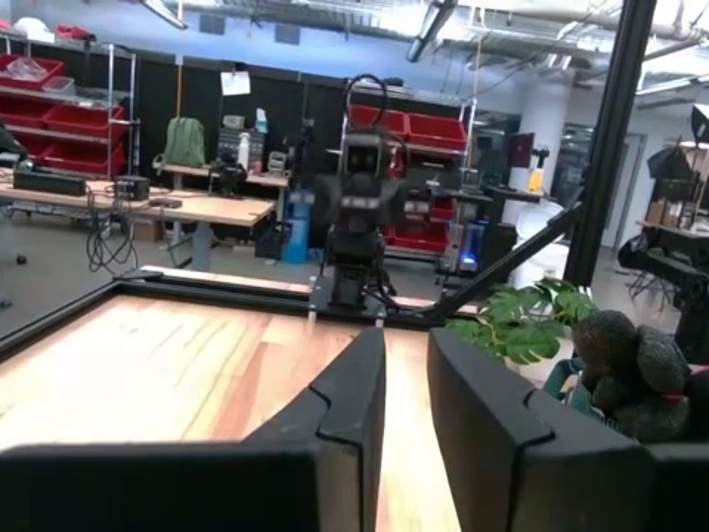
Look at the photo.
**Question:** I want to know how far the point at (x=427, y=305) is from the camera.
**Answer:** ~86.1 cm

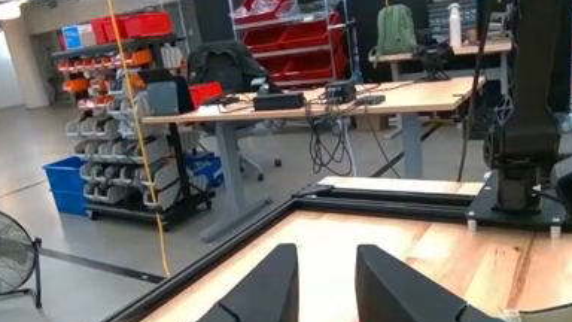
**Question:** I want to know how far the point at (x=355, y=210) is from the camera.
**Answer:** ~81.6 cm

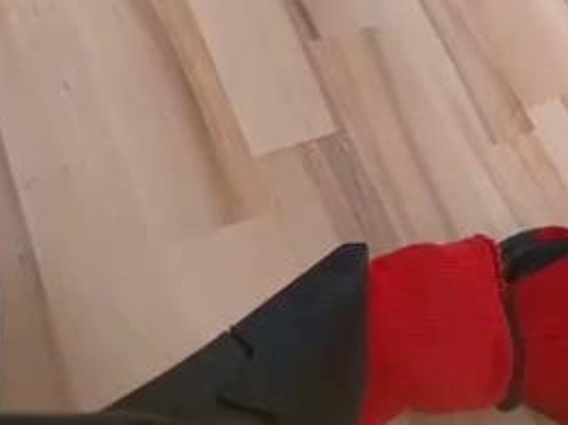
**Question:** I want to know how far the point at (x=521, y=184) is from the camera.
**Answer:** ~32.6 cm

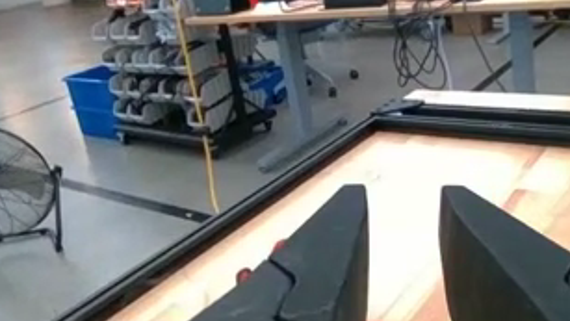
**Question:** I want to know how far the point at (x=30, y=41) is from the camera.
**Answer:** ~553.6 cm

